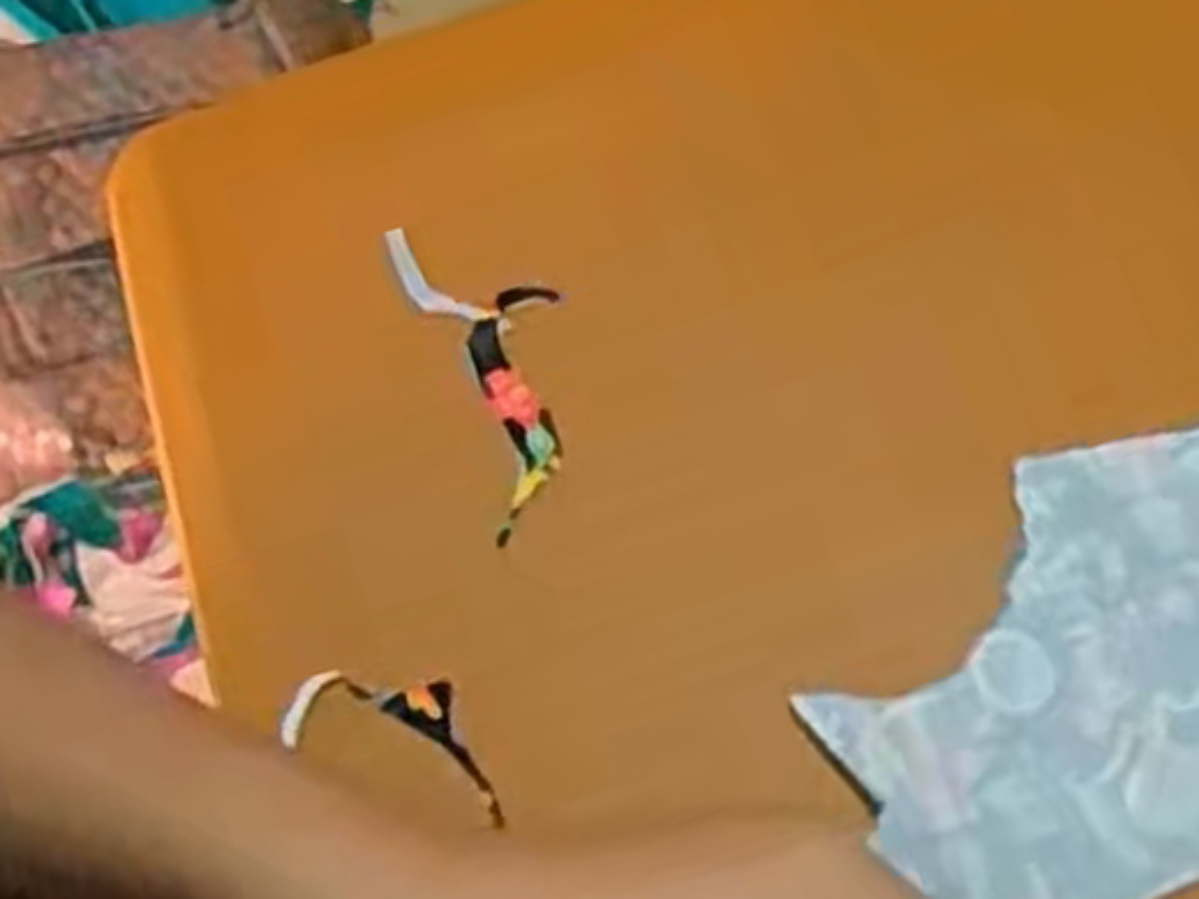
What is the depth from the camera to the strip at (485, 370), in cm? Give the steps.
Opposite edges: (389, 229), (510, 541)
Real size across the view ≈ 11.8 cm
Size in pixels = √((510 - 389)² + (541 - 229)²) = 335 px
Focal length ≈ 1730 px
Distance = focal length × real size / size in pixels = 1730 × 11.8 / 335 = 60.9 cm
